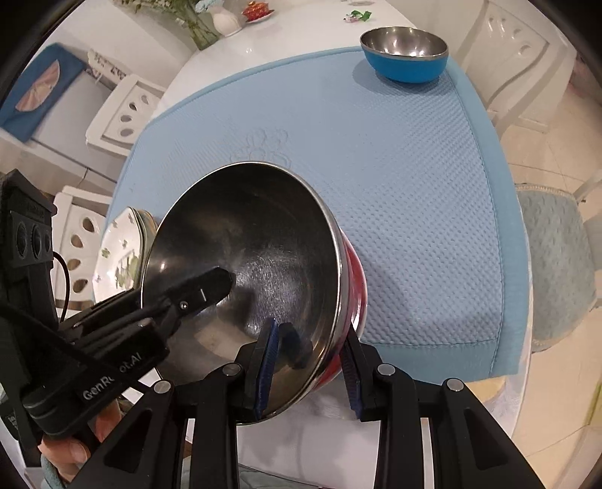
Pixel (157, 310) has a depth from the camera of 0.09 m.
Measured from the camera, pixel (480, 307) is 0.15 m away.
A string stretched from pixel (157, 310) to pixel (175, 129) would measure 0.46 m.
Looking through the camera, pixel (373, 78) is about 0.24 m away.
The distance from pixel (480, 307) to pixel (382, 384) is 0.15 m.
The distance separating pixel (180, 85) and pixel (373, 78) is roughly 0.61 m.
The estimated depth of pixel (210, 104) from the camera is 0.35 m.
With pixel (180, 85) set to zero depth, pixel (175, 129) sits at -0.11 m.
